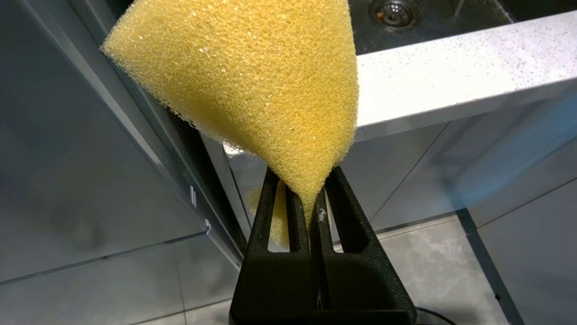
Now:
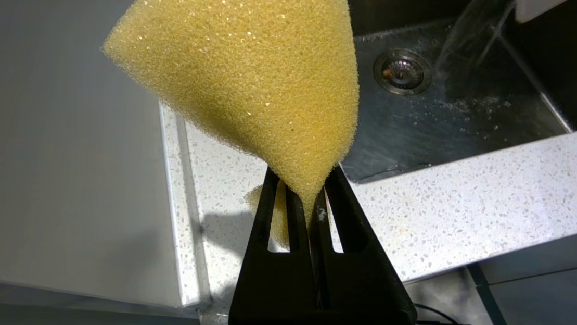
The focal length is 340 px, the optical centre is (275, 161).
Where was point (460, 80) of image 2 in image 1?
[445, 19]
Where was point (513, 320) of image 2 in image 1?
[503, 256]
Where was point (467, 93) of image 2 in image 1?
[451, 28]
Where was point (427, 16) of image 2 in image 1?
out of view
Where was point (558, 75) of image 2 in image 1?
[531, 6]
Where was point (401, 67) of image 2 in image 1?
[393, 10]
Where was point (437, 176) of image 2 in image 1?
[417, 49]
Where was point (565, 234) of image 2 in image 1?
[519, 85]
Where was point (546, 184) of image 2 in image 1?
[505, 53]
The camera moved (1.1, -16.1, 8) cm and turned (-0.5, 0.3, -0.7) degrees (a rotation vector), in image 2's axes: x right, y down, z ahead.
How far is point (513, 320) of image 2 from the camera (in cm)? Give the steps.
Same point in image 1: (503, 256)
Lens distortion: small
Without the rotation = (503, 256) rotated by (0.5, -0.3, 0.7) degrees = (499, 255)
Disparity in y = 255 − 320 = -65 px
Pixels from centre = 255 − 161 = 94 px
Depth = (focal length × move down − pixels from centre × move ahead) / disparity = (340 × (-16.1) − 94 × 8) / (-65) = (-5474 − 752) / (-65) = -6226 / (-65) = 95.8 cm
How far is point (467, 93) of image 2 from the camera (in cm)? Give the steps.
Same point in image 1: (451, 28)
Lens distortion: small
Without the rotation = (451, 28) rotated by (0.5, -0.3, 0.7) degrees = (451, 27)
Disparity in y = 27 − 93 = -66 px
Pixels from centre = 27 − 161 = -134 px
Depth = (focal length × move down − pixels from centre × move ahead) / disparity = (340 × (-16.1) − (-134) × 8) / (-66) = (-5474 − (-1072)) / (-66) = -4402 / (-66) = 66.7 cm
